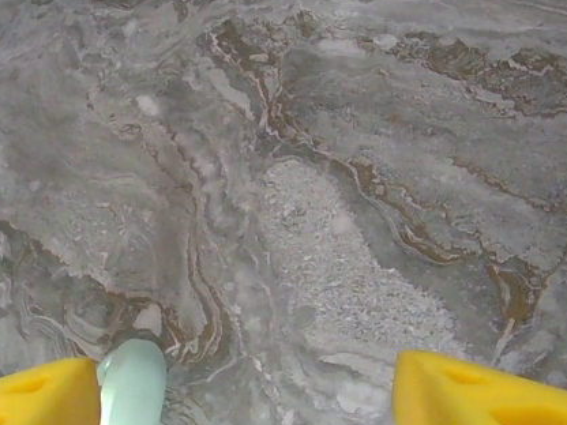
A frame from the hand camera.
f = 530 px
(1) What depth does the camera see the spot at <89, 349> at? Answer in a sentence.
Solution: Measured from the camera, the spot at <89, 349> is 0.325 m away.
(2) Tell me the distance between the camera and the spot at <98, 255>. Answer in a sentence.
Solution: The camera depth at the spot at <98, 255> is 0.358 m.
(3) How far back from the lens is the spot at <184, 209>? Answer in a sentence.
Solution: Measured from the camera, the spot at <184, 209> is 0.350 m away.
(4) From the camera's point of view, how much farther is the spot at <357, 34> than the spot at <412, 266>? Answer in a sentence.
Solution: The camera's distance to the spot at <357, 34> is greater than its distance to the spot at <412, 266> by 0.089 m.
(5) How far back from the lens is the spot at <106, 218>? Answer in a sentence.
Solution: Measured from the camera, the spot at <106, 218> is 0.371 m away.
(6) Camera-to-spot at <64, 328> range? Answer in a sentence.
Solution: The image puts the spot at <64, 328> at a depth of 0.339 m.
